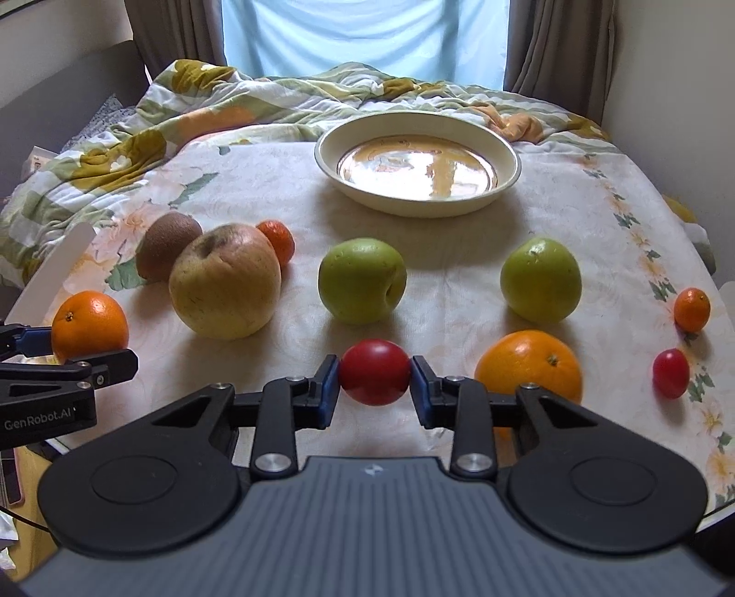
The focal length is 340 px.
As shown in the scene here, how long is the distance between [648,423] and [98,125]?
5.093 feet

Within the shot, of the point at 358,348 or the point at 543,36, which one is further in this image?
the point at 543,36

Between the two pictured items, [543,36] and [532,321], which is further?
[543,36]

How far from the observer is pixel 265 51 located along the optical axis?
1.283 m

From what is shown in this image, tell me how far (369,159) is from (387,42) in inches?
50.24

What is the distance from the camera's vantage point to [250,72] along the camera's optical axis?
1.358 metres

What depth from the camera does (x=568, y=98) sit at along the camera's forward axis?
1123mm

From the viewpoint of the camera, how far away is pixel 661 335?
19.1 centimetres

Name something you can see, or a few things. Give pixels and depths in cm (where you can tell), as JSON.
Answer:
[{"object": "small orange citrus", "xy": [692, 309]}, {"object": "small mandarin", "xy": [277, 240]}, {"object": "table", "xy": [460, 294], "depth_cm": 22.5}, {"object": "cream dish", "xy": [508, 154], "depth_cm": 30.5}, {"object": "small red tomato", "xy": [671, 372]}]

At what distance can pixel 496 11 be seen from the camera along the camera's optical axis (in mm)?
1046

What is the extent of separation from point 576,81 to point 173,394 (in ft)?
5.207

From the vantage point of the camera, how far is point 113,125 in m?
0.806

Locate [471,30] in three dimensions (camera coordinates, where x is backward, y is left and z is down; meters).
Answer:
(-1.139, -0.427, -1.083)

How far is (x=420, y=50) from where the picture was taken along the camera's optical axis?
1.238 m

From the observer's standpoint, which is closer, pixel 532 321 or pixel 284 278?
pixel 532 321

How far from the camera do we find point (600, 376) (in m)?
0.177

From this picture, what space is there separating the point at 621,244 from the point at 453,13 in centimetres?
138.4

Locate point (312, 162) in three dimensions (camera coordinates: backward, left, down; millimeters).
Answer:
(-352, 64, -129)
